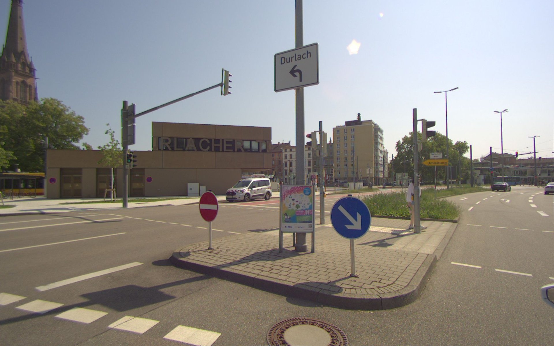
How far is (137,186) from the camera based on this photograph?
95.5 feet

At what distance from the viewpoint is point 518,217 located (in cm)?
1179

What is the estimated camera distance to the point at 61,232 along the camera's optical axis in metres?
7.80

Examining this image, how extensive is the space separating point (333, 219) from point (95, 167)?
30.6 meters

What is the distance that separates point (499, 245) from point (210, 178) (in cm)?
2762

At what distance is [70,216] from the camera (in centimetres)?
1100

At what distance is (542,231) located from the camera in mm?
8666

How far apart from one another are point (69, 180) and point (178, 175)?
10.0 metres

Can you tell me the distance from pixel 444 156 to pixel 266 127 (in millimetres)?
21170

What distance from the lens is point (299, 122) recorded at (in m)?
5.56

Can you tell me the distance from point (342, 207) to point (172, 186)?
28.5 meters

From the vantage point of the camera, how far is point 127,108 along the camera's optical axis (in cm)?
1747

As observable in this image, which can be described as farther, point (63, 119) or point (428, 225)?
point (63, 119)

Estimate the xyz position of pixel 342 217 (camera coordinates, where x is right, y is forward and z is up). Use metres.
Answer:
(0.93, 4.16, -0.60)

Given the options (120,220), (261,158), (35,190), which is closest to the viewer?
(120,220)

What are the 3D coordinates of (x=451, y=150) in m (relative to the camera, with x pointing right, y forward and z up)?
(9.06, 14.92, 1.23)

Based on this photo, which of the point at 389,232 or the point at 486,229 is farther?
the point at 486,229

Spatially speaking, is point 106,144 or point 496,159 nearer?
point 106,144

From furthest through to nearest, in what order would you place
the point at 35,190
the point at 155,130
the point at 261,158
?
the point at 35,190 > the point at 261,158 > the point at 155,130

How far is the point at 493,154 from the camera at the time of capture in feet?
162

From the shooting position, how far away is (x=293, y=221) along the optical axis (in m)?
5.44

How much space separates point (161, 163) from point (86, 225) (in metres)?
21.9

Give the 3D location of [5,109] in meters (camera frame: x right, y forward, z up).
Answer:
(-61.88, 64.32, 14.16)
